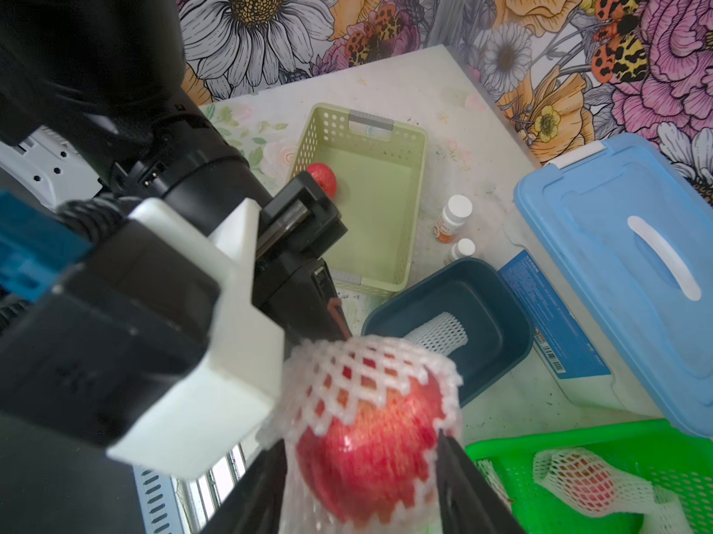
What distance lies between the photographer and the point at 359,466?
0.09 m

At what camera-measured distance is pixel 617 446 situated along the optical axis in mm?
433

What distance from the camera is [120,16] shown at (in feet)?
0.33

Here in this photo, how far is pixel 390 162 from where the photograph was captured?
1.973ft

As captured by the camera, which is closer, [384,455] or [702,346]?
[384,455]

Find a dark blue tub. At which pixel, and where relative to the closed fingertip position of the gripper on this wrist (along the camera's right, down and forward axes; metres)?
(496, 324), offset (0.234, 0.037, 0.404)

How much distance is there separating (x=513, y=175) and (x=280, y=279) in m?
0.64

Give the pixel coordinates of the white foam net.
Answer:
[357,370]

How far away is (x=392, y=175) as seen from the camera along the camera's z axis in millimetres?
593

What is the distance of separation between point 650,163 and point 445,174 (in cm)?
30.4

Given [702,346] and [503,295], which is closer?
[702,346]

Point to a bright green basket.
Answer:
[635, 443]

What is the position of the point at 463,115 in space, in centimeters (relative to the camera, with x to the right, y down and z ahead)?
(24.0, -31.3, 67.5)

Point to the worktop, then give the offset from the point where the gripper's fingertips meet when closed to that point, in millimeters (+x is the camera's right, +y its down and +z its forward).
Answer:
[473,115], offset (262, -369, 585)

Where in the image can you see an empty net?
(438, 333)

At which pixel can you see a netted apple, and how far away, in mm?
(584, 480), 368 mm

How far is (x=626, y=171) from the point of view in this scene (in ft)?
1.35

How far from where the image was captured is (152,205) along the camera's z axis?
0.248ft

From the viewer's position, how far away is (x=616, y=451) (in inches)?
16.98

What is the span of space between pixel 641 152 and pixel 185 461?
602mm

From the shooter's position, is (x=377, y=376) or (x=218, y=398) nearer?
(x=218, y=398)

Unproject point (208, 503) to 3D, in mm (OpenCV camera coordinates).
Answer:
(-184, 275, 364)

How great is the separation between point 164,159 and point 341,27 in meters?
0.68
